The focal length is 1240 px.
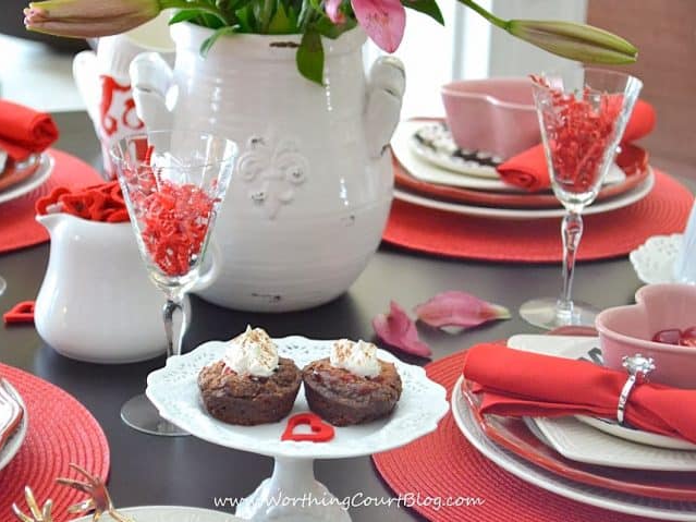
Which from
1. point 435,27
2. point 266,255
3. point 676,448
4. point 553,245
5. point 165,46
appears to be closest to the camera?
point 676,448

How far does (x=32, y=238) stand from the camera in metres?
1.36

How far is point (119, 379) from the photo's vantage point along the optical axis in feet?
3.49

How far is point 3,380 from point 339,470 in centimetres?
26

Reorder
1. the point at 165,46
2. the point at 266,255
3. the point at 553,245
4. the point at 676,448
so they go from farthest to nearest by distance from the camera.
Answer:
the point at 165,46 → the point at 553,245 → the point at 266,255 → the point at 676,448

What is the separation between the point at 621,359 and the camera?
94cm

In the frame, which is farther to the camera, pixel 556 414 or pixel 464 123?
pixel 464 123

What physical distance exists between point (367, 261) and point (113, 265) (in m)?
0.26

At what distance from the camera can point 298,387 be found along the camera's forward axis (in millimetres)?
847

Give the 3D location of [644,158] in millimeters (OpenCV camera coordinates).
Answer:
(371, -128, 1549)

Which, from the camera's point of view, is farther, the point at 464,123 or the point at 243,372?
the point at 464,123

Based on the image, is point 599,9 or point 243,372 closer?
point 243,372

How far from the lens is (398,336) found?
1136 millimetres

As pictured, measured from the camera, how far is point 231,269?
1.16m

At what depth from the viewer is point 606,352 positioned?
0.95 m

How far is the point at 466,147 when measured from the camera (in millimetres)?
1523

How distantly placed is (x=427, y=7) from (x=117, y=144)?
1.00 feet

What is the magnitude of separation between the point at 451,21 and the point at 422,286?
176cm

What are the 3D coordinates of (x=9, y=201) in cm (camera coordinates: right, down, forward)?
(-40, -7, 146)

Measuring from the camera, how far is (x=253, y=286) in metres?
1.17

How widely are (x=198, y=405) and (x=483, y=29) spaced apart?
2.19m

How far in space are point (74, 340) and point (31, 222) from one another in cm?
37

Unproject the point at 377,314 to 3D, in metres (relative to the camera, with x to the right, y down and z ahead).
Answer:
(0.03, 0.05, 1.20)
